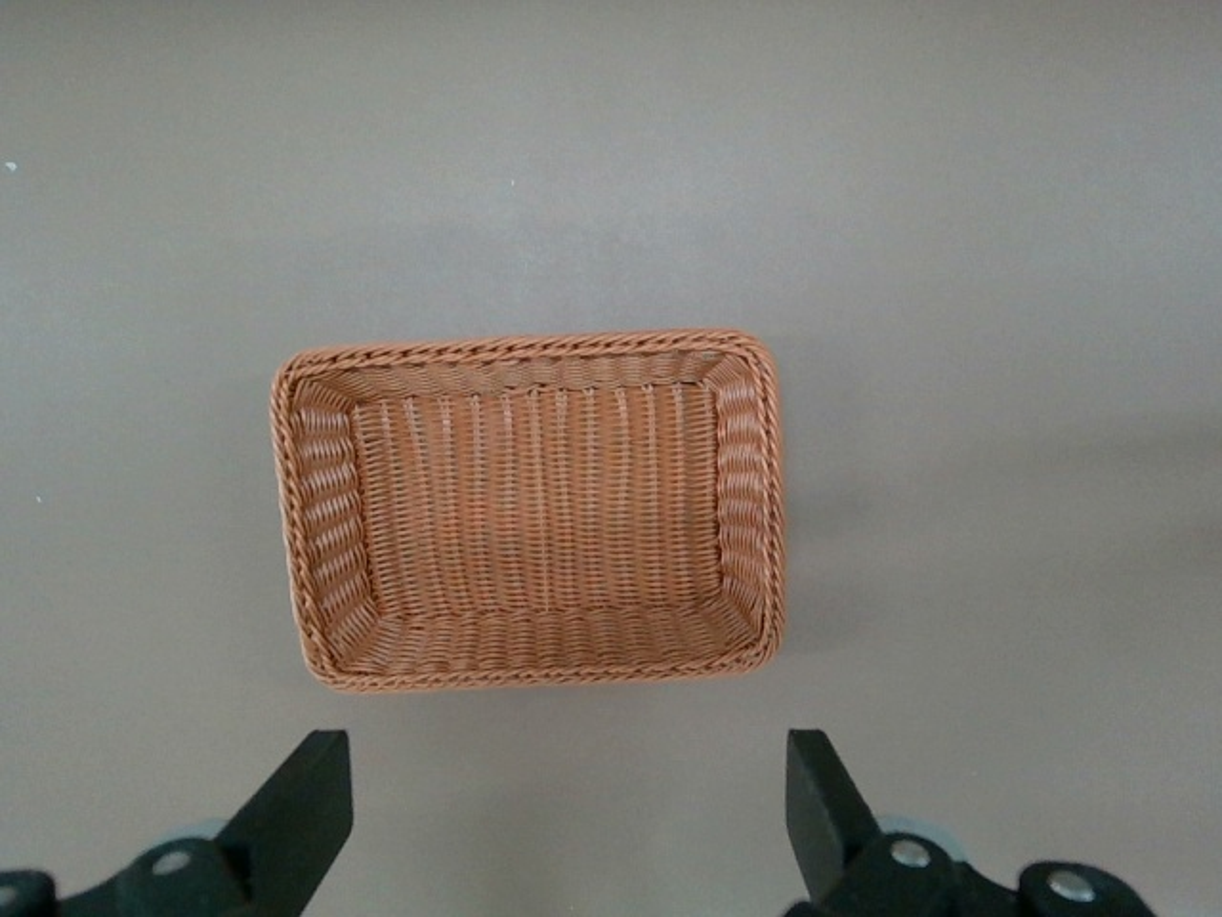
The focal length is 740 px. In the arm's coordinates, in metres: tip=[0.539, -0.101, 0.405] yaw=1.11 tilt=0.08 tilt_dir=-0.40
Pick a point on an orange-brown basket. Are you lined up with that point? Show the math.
Orange-brown basket: pixel (520, 511)
Spot straight below the gripper: (601, 460)
Error right in the image ≈ -0.062 m
Error up in the image ≈ -0.037 m
Image right, in the arm's axes = (cos(yaw), sin(yaw)) = (cos(1.11), sin(1.11)) = (0.445, 0.896)
Image up, in the arm's axes = (-sin(yaw), cos(yaw)) = (-0.896, 0.445)
Move = error right * image right + error up * image up = -0.062 * (0.445, 0.896) + (-0.037) * (-0.896, 0.445) = (0.006, -0.072) m
New position = tip + move = (0.539, -0.101) + (0.006, -0.072) = (0.545, -0.173) m
Distance to move = sqrt(0.006^2 + (-0.072)^2) = 0.072 m
Lined up (within 0.02 m)? 0.072 >= 0.02, so no
